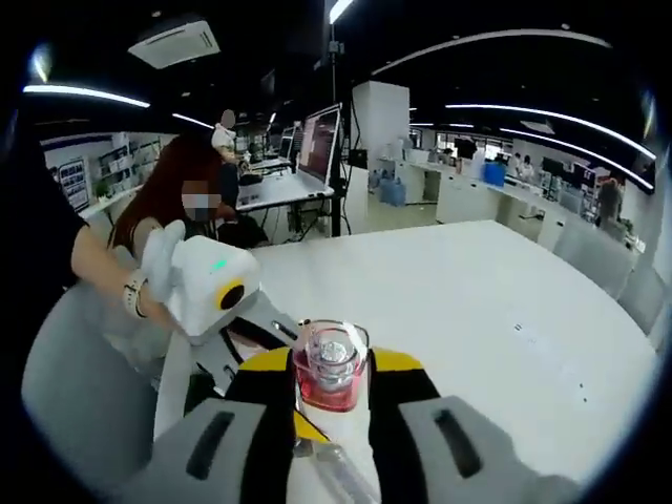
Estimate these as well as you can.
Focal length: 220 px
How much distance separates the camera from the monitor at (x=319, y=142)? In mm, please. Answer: 610 mm
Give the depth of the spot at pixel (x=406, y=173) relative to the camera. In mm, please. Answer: 3408 mm
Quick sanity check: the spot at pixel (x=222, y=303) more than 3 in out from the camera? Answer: yes
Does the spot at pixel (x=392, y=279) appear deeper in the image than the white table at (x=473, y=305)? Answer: yes
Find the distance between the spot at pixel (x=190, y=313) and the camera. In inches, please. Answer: 4.8 in
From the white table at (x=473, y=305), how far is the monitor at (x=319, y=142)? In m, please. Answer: 0.591 m
